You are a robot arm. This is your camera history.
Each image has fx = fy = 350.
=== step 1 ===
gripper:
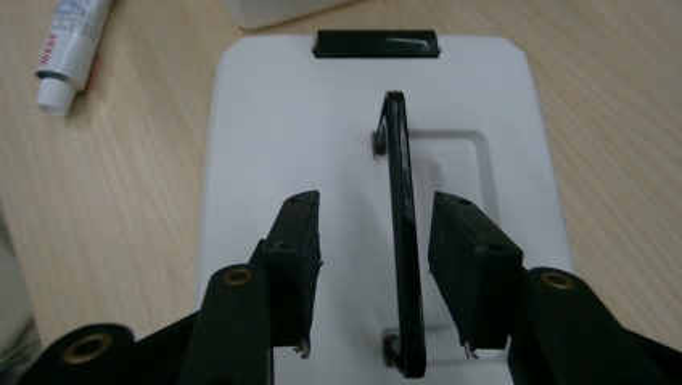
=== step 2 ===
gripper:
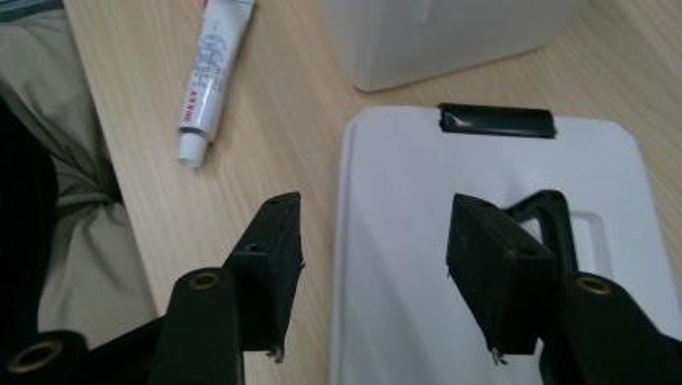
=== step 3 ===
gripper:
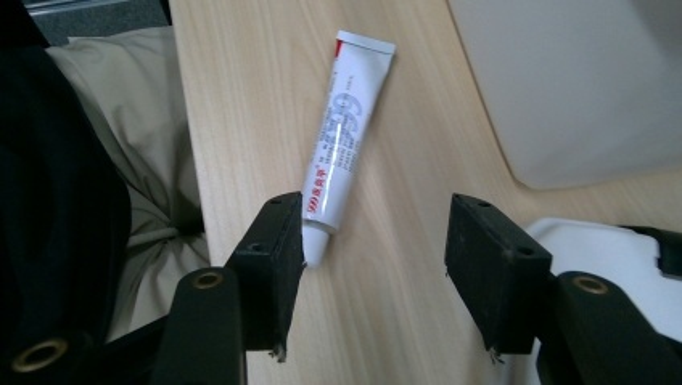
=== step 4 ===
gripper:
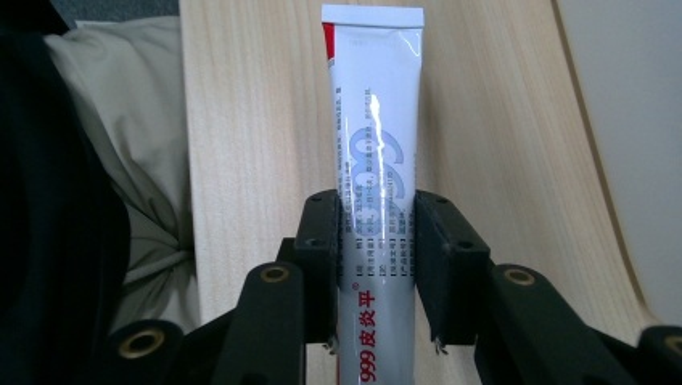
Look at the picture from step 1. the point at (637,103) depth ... 22 cm.
